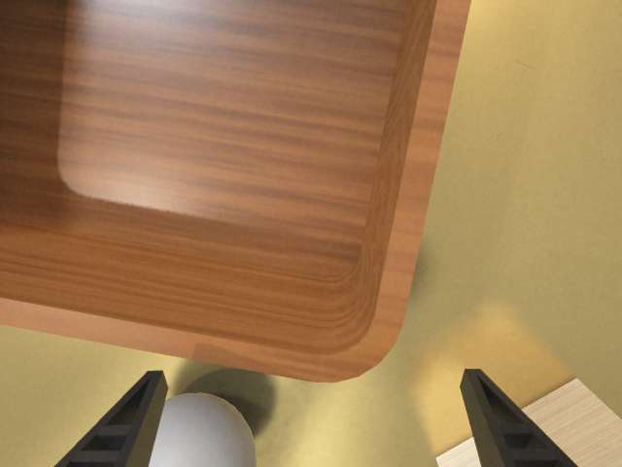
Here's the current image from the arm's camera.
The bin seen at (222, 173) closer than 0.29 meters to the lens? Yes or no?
Yes.
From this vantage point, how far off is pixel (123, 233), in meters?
Around 0.205 meters.
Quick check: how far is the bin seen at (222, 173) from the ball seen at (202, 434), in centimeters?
It comes to 10.7 centimeters.
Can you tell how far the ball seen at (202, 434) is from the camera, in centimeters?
It's about 17.6 centimeters away.
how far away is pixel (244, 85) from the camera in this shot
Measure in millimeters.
Pixel (244, 85) sits about 191 millimeters away.
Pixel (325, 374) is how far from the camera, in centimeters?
Close to 12.2 centimeters.
